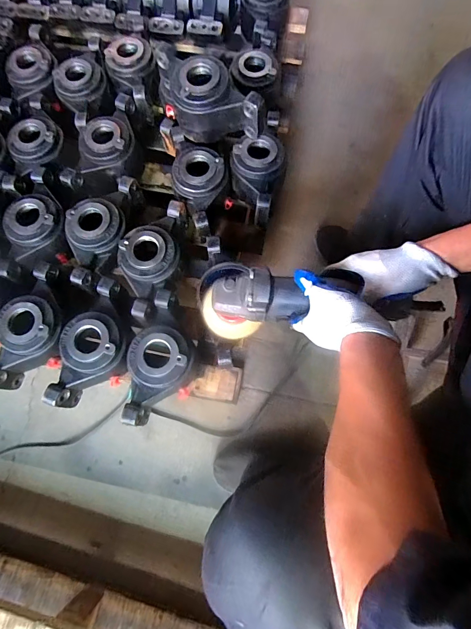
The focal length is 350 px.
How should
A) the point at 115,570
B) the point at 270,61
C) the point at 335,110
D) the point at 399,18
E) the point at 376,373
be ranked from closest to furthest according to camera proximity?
the point at 376,373 < the point at 115,570 < the point at 270,61 < the point at 335,110 < the point at 399,18

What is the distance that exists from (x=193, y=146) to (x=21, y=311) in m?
0.441

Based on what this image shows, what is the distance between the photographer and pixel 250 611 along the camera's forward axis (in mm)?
248

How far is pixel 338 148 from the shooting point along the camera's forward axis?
3.020 ft

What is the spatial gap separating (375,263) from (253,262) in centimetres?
40.7

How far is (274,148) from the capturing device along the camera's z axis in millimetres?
662

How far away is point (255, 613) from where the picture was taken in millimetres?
247

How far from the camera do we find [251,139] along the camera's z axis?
0.671 metres

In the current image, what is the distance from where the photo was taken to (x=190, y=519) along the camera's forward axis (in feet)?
2.213

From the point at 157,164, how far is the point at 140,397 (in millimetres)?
519

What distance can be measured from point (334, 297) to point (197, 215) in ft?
1.136

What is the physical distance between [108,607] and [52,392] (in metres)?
0.424

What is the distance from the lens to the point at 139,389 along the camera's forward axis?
575 mm

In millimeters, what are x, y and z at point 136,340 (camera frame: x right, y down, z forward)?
(-167, 43, 580)

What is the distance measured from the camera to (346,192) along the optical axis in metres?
0.873

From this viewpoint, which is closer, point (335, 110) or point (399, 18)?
point (335, 110)

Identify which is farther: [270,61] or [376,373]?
[270,61]

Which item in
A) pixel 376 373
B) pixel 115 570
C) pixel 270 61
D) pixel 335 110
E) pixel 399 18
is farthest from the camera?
pixel 399 18

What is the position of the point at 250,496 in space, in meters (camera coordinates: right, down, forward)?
(0.013, 0.154, 0.294)

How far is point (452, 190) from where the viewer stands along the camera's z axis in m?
0.432

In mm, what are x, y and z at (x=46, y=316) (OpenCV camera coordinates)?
(-324, 3, 594)

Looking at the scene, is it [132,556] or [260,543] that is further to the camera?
[132,556]

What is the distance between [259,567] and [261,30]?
0.960 m
